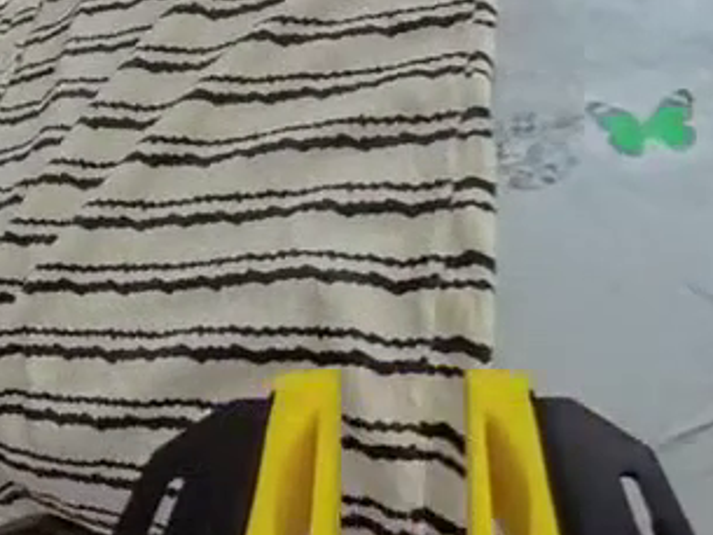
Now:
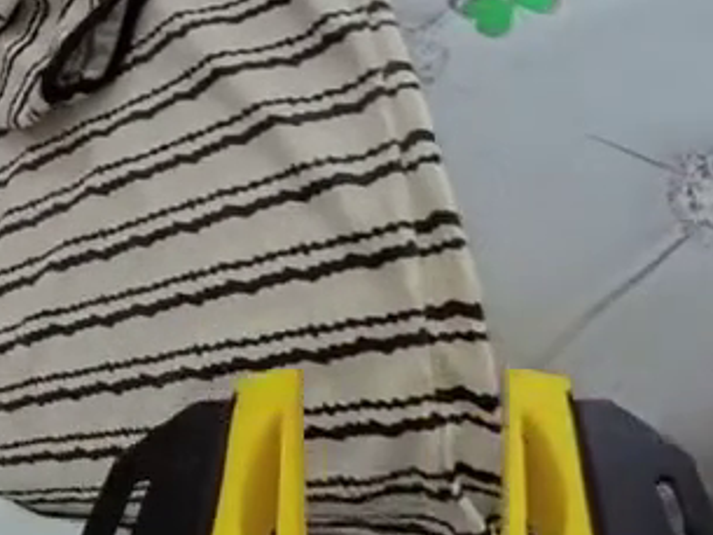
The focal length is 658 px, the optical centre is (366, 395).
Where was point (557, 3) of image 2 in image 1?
[691, 143]
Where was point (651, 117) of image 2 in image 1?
out of view
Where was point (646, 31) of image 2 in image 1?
out of view
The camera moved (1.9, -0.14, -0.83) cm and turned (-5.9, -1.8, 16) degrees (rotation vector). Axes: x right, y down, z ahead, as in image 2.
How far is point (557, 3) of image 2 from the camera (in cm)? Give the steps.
In image 1: (691, 143)
Lens distortion: too large to triangulate
Depth by eye: about 17.4 cm
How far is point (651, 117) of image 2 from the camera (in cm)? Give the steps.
In image 1: out of view, so can't triangulate
Depth by eye: about 16.4 cm
